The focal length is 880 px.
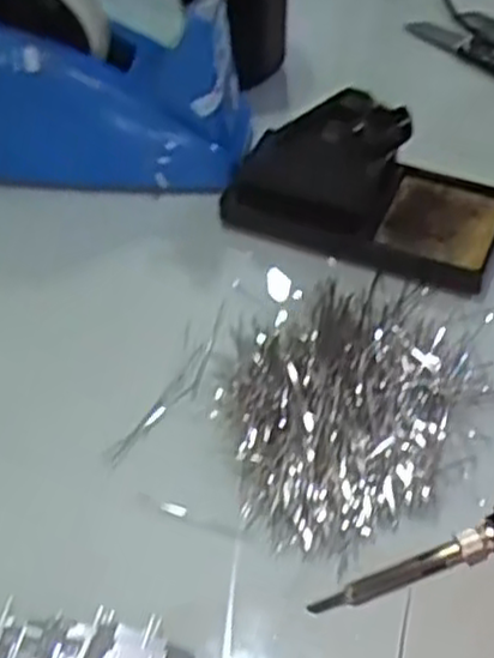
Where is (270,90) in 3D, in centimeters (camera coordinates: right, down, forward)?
(1.7, -16.5, 62.8)

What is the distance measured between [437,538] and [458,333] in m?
0.12

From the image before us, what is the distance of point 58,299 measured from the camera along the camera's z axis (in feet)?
1.60

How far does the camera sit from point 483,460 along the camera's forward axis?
0.42 meters

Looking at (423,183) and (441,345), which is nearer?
(441,345)

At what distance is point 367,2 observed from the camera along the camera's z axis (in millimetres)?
676

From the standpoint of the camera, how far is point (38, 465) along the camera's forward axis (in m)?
0.42

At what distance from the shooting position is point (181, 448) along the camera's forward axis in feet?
1.41

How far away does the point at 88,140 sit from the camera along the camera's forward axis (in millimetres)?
537

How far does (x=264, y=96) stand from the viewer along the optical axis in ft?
2.06

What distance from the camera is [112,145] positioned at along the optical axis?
539 mm

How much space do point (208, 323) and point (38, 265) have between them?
102mm

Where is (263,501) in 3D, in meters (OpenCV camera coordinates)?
(0.007, 0.081, 0.405)

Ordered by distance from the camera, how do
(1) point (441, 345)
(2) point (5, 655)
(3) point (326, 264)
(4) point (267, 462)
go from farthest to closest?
1. (3) point (326, 264)
2. (1) point (441, 345)
3. (4) point (267, 462)
4. (2) point (5, 655)

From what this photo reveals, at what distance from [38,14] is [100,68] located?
0.04m

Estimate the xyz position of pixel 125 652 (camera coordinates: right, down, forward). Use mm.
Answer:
(-51, 135, 358)

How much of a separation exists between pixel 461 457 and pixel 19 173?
31.6 centimetres

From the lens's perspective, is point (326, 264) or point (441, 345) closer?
point (441, 345)

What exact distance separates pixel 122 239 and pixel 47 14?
0.413 ft

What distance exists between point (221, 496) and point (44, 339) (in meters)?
0.13

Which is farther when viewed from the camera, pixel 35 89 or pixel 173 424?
pixel 35 89

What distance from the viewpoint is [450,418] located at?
432 mm

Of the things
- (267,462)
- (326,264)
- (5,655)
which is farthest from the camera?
(326,264)
